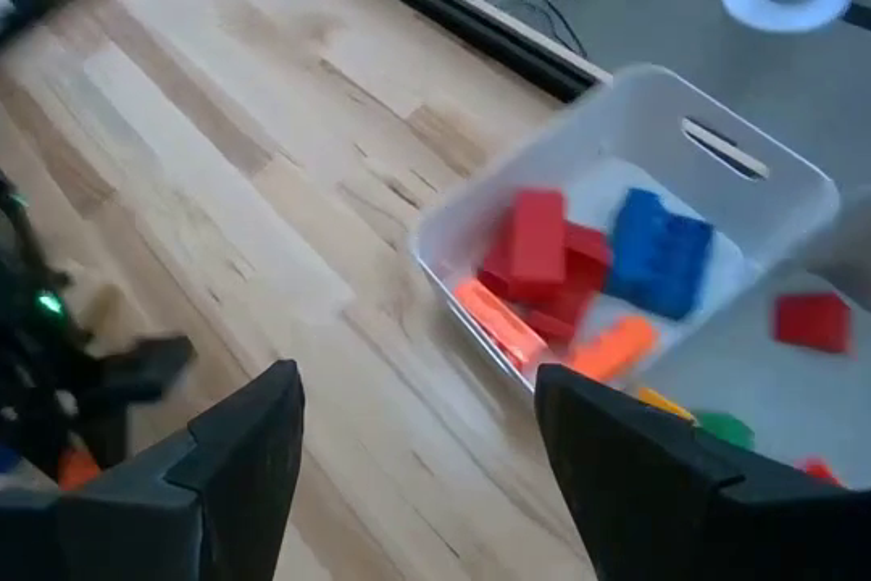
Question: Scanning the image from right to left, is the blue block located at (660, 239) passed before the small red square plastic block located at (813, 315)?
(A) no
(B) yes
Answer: (A) no

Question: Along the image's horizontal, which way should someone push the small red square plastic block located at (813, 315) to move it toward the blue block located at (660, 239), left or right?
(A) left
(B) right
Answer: (A) left

